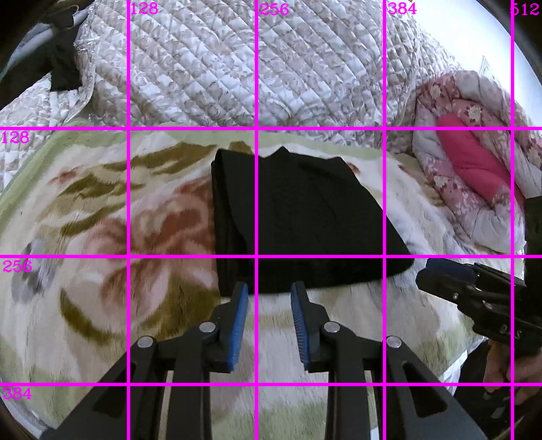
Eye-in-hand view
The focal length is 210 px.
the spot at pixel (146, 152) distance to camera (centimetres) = 24
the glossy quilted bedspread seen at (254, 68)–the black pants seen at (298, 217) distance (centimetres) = 34
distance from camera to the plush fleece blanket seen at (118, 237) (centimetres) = 18
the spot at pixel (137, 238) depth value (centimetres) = 19
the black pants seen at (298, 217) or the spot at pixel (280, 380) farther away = black pants seen at (298, 217)
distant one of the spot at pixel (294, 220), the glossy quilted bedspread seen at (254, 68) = glossy quilted bedspread seen at (254, 68)
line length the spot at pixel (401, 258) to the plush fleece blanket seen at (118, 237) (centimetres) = 30
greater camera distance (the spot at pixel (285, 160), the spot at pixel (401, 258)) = spot at pixel (285, 160)
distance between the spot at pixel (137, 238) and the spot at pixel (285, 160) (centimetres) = 20
